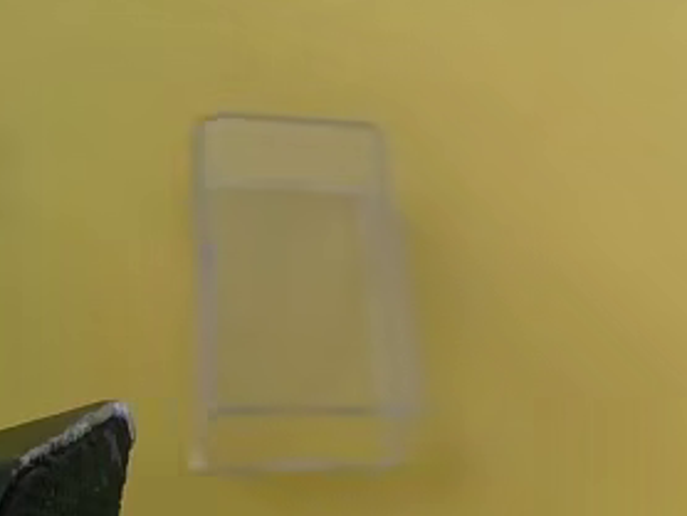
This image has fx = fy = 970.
1. closest to cam between point 371,460 and point 344,117? Answer in a sentence.
Point 371,460 and point 344,117 differ in depth, and the closer of them is point 371,460.
2. Point 285,119 — depth, in centimeters? Answer in a sentence.
The camera sees point 285,119 at a depth of 21.1 cm.
3. What distance separates point 337,477 from the camera, in centimeters? Answer in a sentence.
From where the picture was taken, point 337,477 is about 15.3 cm away.
4. Let me check the distance from point 344,117 to point 371,460. Measure in centimeters. Answer in a sentence.
The distance separating point 344,117 and point 371,460 is roughly 8.6 cm.
5. If I drew a straight line from point 196,220 to point 337,477, how long would it be, in centimeters? Answer in a sentence.
The distance separating point 196,220 and point 337,477 is roughly 6.2 cm.
